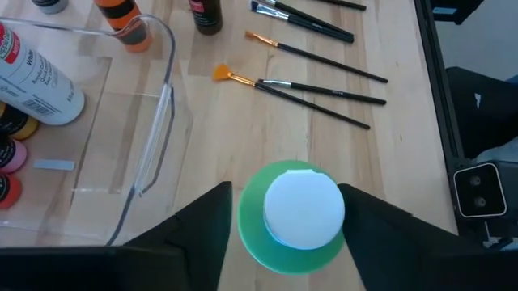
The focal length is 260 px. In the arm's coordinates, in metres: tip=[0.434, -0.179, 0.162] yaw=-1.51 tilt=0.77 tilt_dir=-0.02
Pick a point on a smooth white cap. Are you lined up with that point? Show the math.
Smooth white cap: at (305, 208)
Where the gripper would land if lowered straight down: (285, 193)
Gap right in the picture ~ 0.003 m
Gap up in the picture ~ -0.010 m
Picture right, in the arm's axes = (cos(yaw), sin(yaw)) = (cos(-1.51), sin(-1.51)) = (0.061, -0.998)
Picture up, in the arm's axes = (-sin(yaw), cos(yaw)) = (0.998, 0.061)
Move = gap right * picture right + gap up * picture up = 0.003 * (0.061, -0.998) + (-0.010) * (0.998, 0.061) = (-0.010, -0.004) m
New position = tip + move = (0.434, -0.179) + (-0.010, -0.004) = (0.424, -0.183) m
Distance to move = sqrt((-0.010)**2 + (-0.004)**2) = 0.011 m
Lined up (within 0.02 m)? 0.011 < 0.02, so yes
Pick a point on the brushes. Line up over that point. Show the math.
Brushes: at (314, 56)
Where the gripper would land if lowered straight down: (285, 193)
Gap right in the picture ~ 0.061 m
Gap up in the picture ~ 0.191 m
Picture right, in the arm's axes = (cos(yaw), sin(yaw)) = (cos(-1.51), sin(-1.51)) = (0.061, -0.998)
Picture up, in the arm's axes = (-sin(yaw), cos(yaw)) = (0.998, 0.061)
Move = gap right * picture right + gap up * picture up = 0.061 * (0.061, -0.998) + 0.191 * (0.998, 0.061) = (0.194, -0.049) m
New position = tip + move = (0.434, -0.179) + (0.194, -0.049) = (0.628, -0.228) m
Distance to move = sqrt(0.194**2 + (-0.049)**2) = 0.200 m
Already lined up (within 0.02 m)? 0.200 >= 0.02, so no
